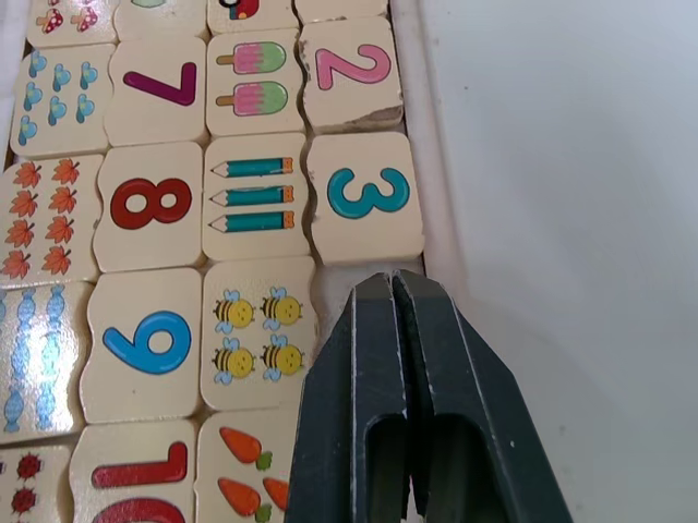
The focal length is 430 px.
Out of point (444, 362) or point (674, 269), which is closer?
point (444, 362)

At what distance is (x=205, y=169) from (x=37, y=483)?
82 millimetres

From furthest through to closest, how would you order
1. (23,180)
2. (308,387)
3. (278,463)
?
(23,180) > (278,463) > (308,387)

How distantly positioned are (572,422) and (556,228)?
4.9 cm

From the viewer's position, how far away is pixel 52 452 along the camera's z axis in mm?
95

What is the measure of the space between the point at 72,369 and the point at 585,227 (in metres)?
0.133

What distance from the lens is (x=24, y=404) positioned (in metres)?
0.098

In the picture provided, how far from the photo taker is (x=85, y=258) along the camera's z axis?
10.8 centimetres

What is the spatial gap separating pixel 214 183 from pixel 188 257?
0.021 m

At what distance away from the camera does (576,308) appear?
0.108 meters

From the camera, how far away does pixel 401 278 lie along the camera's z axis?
0.099 m

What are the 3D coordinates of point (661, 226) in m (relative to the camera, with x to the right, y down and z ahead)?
(0.083, -0.009, 0.113)

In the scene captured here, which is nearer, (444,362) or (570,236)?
(444,362)

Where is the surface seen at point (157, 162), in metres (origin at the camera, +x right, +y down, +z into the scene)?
(-0.052, -0.026, 0.115)

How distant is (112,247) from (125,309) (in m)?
0.017

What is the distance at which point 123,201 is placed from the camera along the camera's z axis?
112mm

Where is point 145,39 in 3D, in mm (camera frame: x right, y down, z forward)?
(-62, -66, 128)

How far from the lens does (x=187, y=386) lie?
0.325ft

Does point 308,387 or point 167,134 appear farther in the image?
point 167,134

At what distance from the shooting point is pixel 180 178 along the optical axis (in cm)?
11.4

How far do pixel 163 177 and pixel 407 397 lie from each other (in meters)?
0.089

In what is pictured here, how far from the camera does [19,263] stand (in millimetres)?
108

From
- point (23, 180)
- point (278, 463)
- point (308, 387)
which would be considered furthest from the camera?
point (23, 180)
